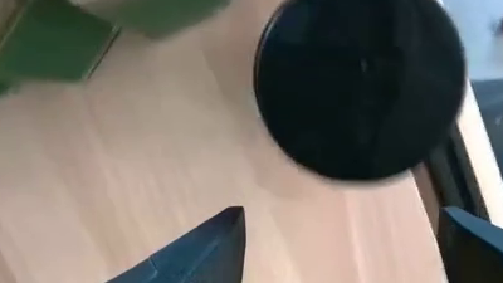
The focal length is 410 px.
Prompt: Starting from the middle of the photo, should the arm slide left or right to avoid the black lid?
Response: left

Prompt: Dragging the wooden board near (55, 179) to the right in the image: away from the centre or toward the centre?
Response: toward the centre

